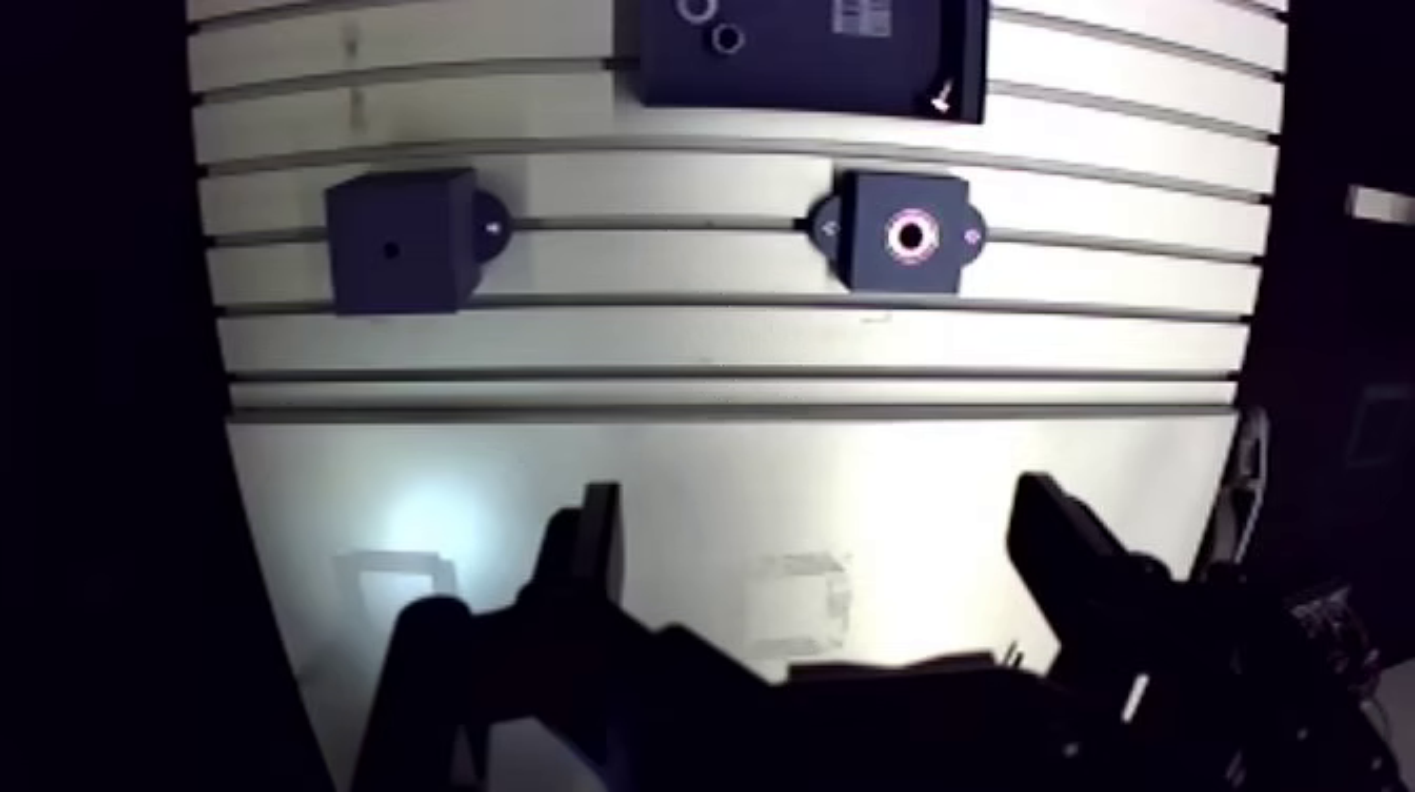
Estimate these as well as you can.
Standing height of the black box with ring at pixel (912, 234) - 0.025 m.
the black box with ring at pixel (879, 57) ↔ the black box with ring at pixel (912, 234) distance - 0.113 m.
